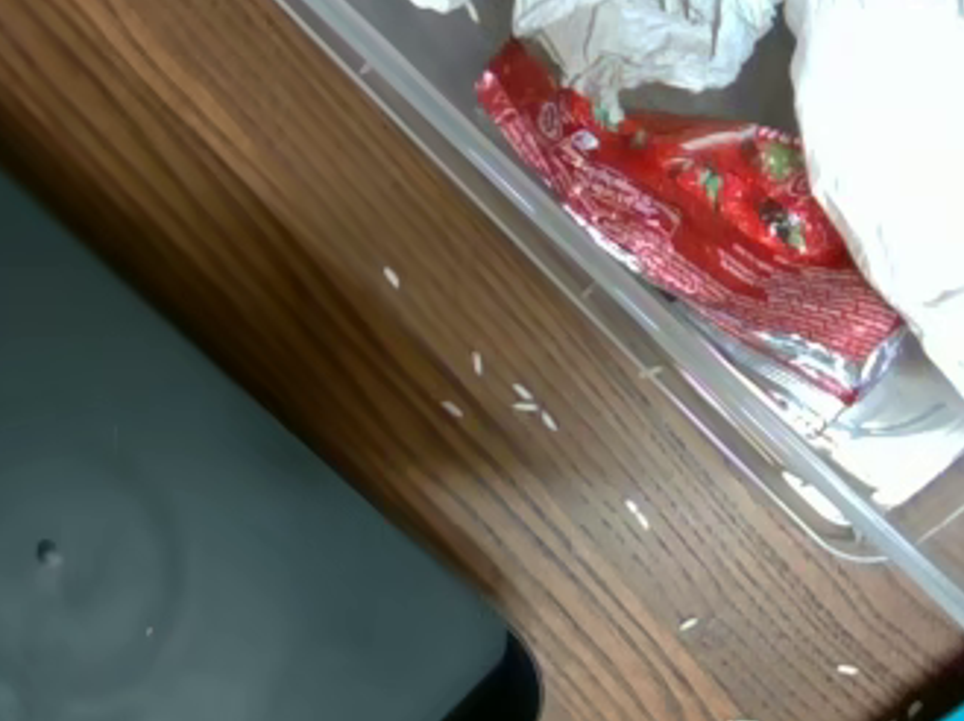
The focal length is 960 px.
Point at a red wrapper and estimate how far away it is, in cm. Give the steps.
Location: (684, 186)
Opposite edges: (496, 56), (898, 330)
Apparent span = √((898 − 496)² + (330 − 56)²) = 486 px
Actual span ≈ 12.0 cm
Distance = focal length × actual span / apparent span = 960 × 12.0 / 486 = 23.7 cm
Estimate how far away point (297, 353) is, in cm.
27.8
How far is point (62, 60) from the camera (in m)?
0.263
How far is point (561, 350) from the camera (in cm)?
27.4
